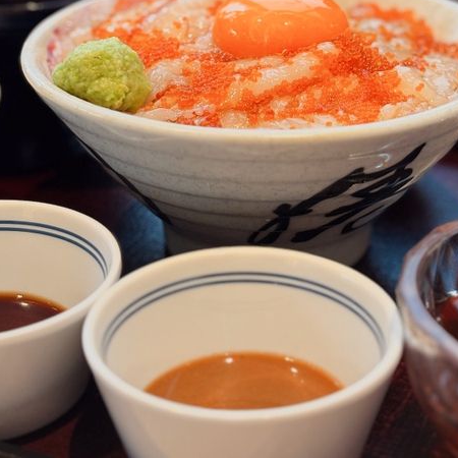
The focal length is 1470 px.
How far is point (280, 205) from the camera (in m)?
0.431
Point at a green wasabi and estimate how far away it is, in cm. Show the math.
Position in the image: (105, 74)
Endpoints: (58, 65), (150, 87)
Size in the image = √((150 − 58)² + (87 − 65)²) = 95 px
True size ≈ 2.9 cm
Distance = focal length × true size / size in the image = 1470 × 2.9 / 95 = 44.9 cm
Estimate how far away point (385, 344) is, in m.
0.383
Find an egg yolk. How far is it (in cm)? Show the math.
Position in the image: (276, 20)
Endpoints: (213, 27), (344, 13)
Size in the image = √((344 − 213)² + (27 − 13)²) = 132 px
True size ≈ 4.3 cm
Distance = focal length × true size / size in the image = 1470 × 4.3 / 132 = 47.9 cm
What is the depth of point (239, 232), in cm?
44.7
